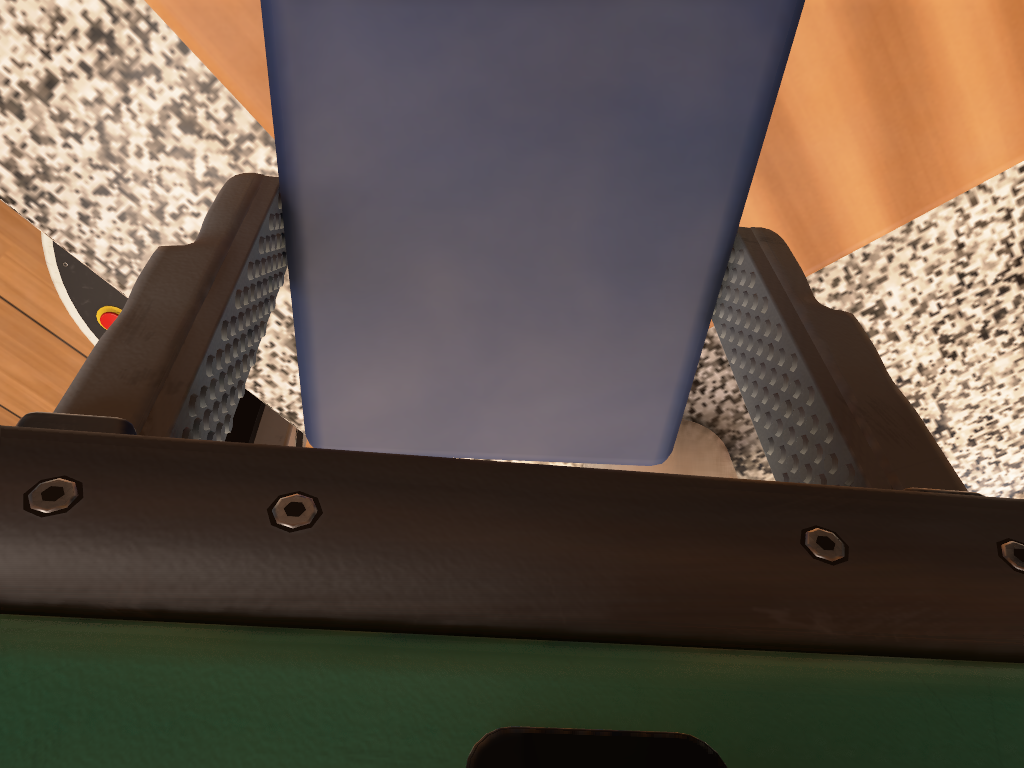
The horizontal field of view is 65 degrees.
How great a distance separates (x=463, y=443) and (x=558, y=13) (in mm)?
94

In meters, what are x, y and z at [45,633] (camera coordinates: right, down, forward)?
(-0.035, 0.019, 0.060)

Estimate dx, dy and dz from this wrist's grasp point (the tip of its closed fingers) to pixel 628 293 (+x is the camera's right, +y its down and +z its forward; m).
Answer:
(0.024, 0.010, -0.004)

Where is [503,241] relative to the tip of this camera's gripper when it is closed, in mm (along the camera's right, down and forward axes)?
(-1, 1, -12)

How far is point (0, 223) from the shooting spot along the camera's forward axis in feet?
4.476

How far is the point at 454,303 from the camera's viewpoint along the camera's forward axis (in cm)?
15.9

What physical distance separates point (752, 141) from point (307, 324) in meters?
0.092

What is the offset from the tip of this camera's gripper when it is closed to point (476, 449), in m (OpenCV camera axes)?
(-0.008, 0.043, 0.022)

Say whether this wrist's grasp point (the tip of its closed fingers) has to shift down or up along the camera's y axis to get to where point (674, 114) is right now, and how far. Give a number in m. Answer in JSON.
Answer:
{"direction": "up", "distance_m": 0.018}

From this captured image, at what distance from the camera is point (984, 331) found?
0.407 metres

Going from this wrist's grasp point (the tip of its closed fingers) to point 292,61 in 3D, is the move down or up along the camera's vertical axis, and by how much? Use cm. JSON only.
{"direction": "up", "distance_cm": 2.4}

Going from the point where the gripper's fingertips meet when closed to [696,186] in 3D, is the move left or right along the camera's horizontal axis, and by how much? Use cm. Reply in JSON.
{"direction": "right", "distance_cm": 3.4}

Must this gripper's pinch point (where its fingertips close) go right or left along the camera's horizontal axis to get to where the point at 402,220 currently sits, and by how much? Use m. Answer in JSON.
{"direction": "left", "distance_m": 0.020}

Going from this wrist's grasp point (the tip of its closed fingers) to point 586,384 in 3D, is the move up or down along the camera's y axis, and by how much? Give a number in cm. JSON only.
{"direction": "down", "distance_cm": 2.8}

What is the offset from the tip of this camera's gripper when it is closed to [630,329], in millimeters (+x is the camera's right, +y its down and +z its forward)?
(25, 17, 2)

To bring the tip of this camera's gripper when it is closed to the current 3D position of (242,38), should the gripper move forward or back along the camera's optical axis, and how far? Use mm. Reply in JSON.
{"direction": "forward", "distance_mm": 127}

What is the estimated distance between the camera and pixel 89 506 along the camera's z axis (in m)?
0.069

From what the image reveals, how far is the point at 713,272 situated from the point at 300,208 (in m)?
0.080

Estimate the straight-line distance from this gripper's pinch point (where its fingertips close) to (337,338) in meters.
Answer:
0.040

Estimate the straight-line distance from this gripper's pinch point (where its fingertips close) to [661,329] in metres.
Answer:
0.036
